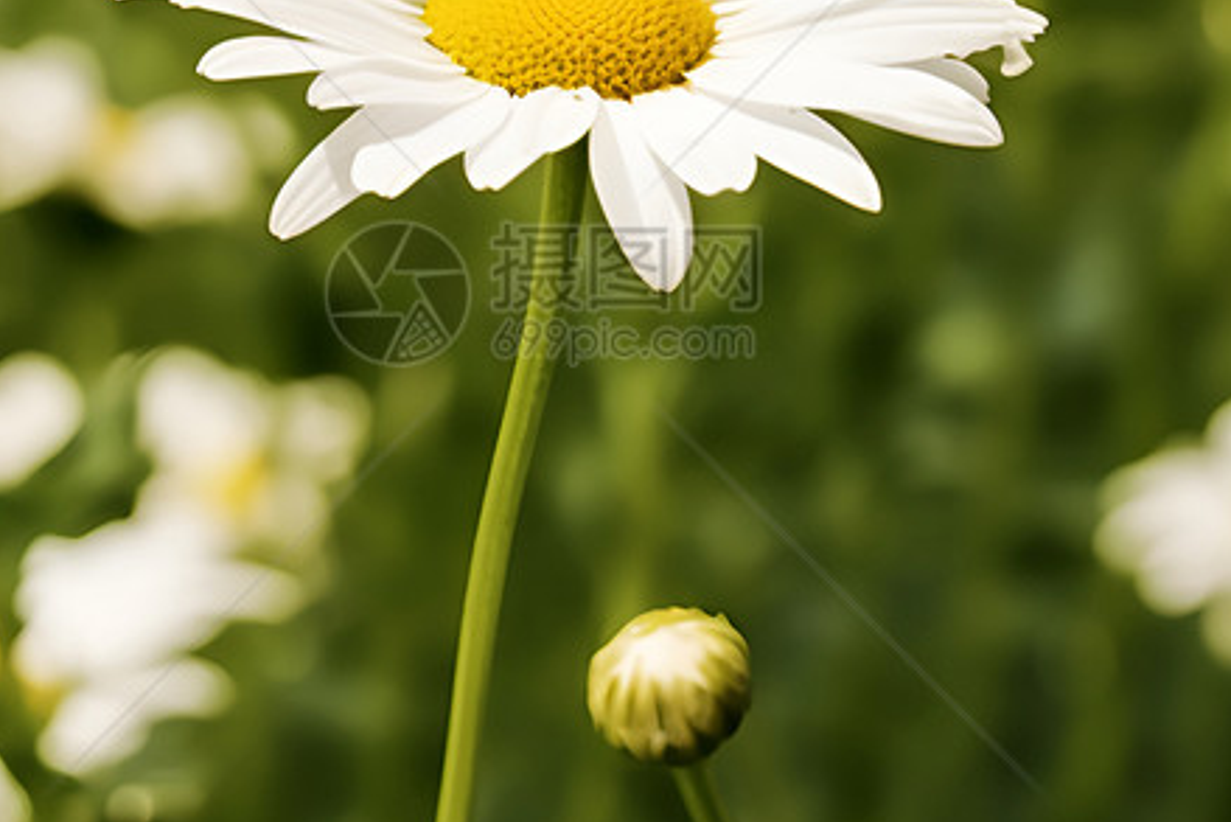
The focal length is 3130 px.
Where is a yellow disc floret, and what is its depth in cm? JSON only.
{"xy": [570, 12], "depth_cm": 16.9}
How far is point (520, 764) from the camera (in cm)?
35.3
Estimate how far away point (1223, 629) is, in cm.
37.9
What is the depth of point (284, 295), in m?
0.355
